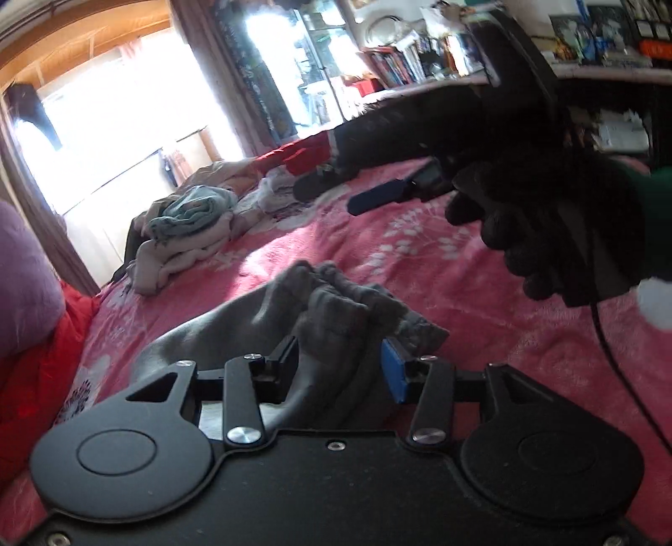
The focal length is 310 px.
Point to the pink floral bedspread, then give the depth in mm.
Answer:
[420, 259], 317 mm

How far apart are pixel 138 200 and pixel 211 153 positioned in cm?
98.6

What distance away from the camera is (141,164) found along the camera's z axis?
2.73 metres

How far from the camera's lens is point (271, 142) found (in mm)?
2107

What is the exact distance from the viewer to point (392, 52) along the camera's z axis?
52.99 inches

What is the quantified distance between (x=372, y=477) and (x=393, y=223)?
1.232 ft

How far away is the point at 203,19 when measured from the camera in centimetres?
158.5

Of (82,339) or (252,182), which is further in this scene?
(252,182)

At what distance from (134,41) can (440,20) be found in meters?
3.23

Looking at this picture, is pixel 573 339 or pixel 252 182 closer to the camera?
pixel 573 339

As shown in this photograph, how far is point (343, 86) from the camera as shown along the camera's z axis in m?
1.57

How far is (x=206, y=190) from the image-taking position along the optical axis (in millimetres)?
683

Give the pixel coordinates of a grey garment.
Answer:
(328, 310)

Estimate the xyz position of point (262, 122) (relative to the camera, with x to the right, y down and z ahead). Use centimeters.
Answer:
(-53.9, -107.6, 203.3)

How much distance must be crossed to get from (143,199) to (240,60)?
6.122 ft

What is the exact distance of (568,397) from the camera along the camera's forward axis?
0.471ft

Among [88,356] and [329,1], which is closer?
[88,356]

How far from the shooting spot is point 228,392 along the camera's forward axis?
0.254ft

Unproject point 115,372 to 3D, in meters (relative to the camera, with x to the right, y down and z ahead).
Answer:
(-0.309, 0.141, 0.339)
